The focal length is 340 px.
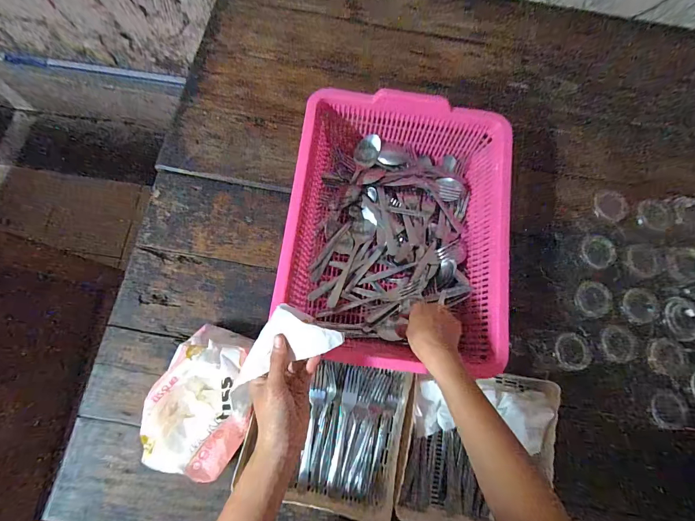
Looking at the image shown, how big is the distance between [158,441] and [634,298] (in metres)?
0.693

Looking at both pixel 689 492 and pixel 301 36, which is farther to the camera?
pixel 301 36

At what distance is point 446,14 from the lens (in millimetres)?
741

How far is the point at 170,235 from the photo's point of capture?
594 mm

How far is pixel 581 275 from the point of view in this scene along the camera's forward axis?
526 mm

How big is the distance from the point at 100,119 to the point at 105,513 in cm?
171.0

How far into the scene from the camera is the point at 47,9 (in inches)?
44.56

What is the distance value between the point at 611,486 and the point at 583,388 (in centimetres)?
15.0

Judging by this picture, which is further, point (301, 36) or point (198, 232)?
point (301, 36)

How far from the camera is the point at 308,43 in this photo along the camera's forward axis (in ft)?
2.326

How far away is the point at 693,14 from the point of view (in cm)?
74.3

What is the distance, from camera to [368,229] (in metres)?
0.569

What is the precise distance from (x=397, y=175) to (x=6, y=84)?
1901mm

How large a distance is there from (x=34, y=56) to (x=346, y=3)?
1390 millimetres

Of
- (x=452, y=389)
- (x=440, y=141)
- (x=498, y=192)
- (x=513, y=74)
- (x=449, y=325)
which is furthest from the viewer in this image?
(x=513, y=74)

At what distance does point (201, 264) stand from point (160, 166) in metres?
0.204

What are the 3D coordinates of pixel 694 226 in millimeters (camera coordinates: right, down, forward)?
(545, -54, 540)

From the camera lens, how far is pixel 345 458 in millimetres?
507

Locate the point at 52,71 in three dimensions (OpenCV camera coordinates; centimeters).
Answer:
(-119.5, -76.5, 139.6)

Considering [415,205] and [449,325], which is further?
[415,205]

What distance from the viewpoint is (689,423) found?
1.587 feet

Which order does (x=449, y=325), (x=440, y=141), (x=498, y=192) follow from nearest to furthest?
(x=449, y=325), (x=498, y=192), (x=440, y=141)

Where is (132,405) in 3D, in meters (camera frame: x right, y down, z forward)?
(-0.328, 0.222, 0.527)
